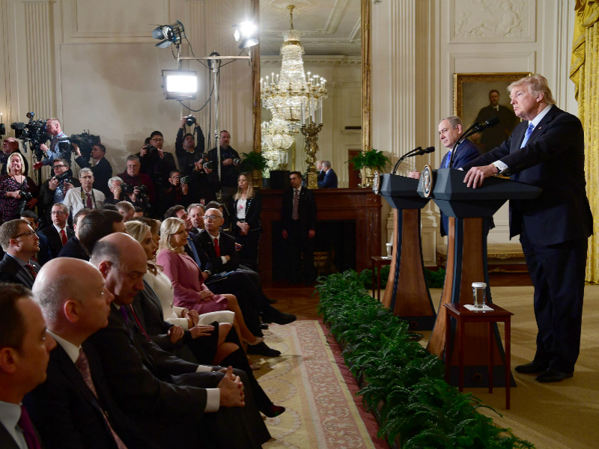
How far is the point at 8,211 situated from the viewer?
21.8ft

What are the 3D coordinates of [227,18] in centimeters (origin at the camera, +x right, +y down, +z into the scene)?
(-101, -293, 844)

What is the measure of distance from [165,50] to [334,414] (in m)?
6.55

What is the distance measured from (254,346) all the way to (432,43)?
20.0 ft

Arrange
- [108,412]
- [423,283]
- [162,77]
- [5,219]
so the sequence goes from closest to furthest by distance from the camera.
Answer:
[108,412]
[423,283]
[5,219]
[162,77]

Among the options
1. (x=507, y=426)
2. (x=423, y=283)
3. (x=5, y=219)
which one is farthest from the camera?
(x=5, y=219)

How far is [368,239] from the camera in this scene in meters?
8.56

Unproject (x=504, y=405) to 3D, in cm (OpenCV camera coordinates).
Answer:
(109, 96, 316)

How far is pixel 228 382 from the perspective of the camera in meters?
2.18

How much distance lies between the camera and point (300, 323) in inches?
218

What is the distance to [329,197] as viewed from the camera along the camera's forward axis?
850cm

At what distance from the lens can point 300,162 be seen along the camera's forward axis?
8.59 metres

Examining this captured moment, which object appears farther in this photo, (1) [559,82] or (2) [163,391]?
(1) [559,82]

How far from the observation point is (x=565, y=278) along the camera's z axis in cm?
347

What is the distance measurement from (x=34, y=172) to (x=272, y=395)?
20.2ft

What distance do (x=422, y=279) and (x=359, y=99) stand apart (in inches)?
179

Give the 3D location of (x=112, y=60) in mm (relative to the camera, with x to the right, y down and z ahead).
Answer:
(-2639, -2311, 8398)

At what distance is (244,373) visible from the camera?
2477 millimetres

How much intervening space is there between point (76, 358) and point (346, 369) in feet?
8.75

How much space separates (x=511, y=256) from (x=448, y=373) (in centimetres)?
543

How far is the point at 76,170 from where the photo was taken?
835 cm

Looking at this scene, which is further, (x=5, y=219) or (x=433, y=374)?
(x=5, y=219)
